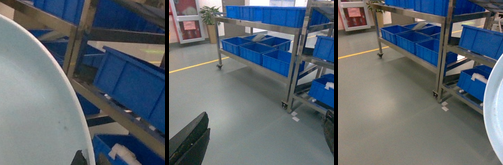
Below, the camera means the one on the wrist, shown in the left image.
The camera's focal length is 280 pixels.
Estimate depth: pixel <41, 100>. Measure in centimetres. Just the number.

11.9

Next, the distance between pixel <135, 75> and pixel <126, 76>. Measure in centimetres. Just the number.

4.2

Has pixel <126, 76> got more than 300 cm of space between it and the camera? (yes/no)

No

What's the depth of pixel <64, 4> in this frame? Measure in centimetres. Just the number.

138.3

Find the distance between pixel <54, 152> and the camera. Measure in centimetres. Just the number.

11.1

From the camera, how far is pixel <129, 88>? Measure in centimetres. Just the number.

108.5

